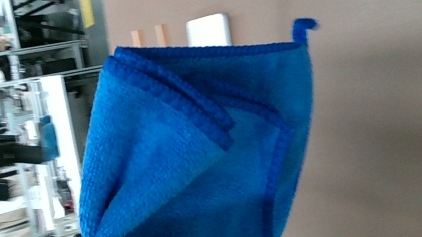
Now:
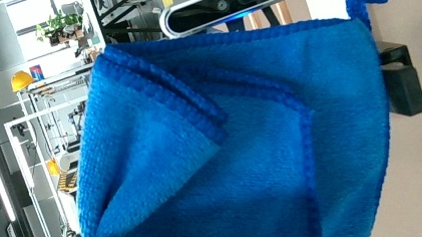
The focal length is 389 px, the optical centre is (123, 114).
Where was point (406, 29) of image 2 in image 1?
hidden
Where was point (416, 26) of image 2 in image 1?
hidden
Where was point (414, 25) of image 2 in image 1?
hidden
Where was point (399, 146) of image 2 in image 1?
hidden
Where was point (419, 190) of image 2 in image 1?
hidden
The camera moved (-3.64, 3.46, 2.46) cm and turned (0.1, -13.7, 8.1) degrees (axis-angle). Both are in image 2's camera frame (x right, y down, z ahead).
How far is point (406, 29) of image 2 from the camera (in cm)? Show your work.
In image 1: hidden, so can't triangulate
Depth ≈ 52.0 cm
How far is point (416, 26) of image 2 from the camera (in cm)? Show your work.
In image 1: hidden, so can't triangulate
Depth ≈ 50.6 cm
